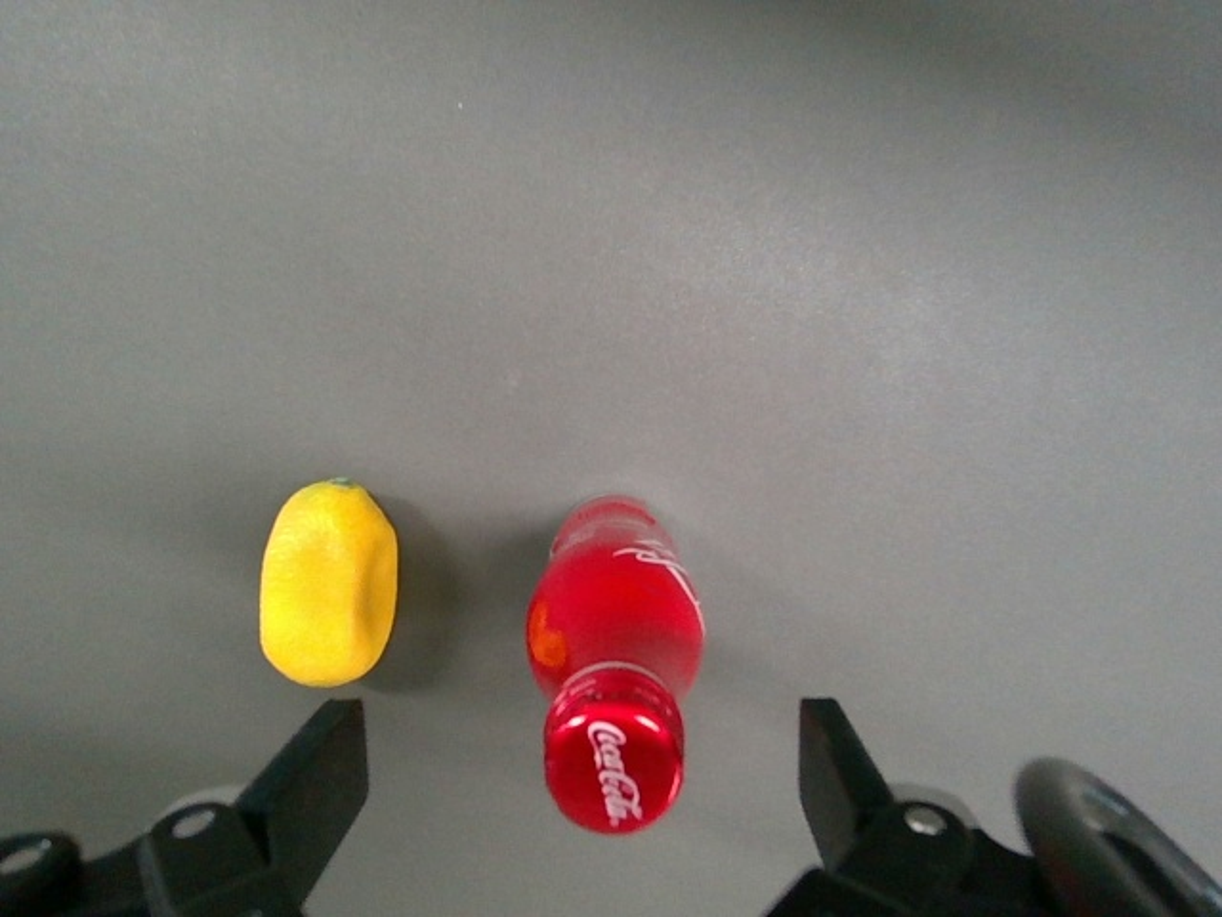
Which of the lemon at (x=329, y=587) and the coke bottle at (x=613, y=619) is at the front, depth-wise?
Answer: The coke bottle
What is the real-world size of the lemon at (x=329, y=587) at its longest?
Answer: 7.7 cm
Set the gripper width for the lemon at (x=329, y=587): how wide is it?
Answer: 4.9 cm
